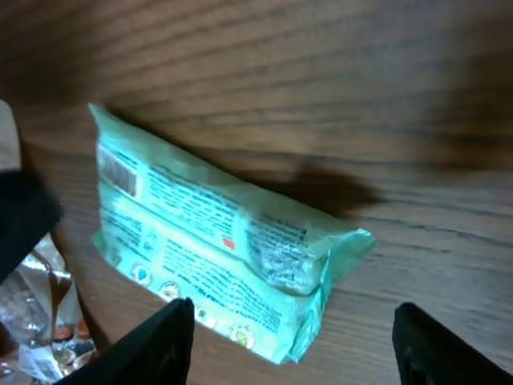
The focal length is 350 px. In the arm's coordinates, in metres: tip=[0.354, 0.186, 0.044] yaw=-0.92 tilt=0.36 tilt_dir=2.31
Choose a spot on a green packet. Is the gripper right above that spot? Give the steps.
Green packet: pixel (212, 240)
Going straight down, the gripper lands at: (326, 256)
Gap right in the picture ≈ -0.048 m
Gap up in the picture ≈ -0.005 m, after correcting for the viewing angle (in raw pixels, the point is above the landing spot)
Picture right, in the arm's axes = (cos(yaw), sin(yaw)) = (cos(-0.92), sin(-0.92)) = (0.606, -0.796)
Picture up, in the arm's axes = (-sin(yaw), cos(yaw)) = (0.796, 0.606)
Move = gap right × picture right + gap up × picture up = -0.048 × (0.606, -0.796) + (-0.005) × (0.796, 0.606) = (-0.033, 0.035) m
Goal = tip + move = (0.354, 0.186) + (-0.033, 0.035) = (0.321, 0.221) m
Distance to move = √((-0.033)² + 0.035²) = 0.048 m
Lined up (within 0.02 m)? 0.048 ≥ 0.02, so no
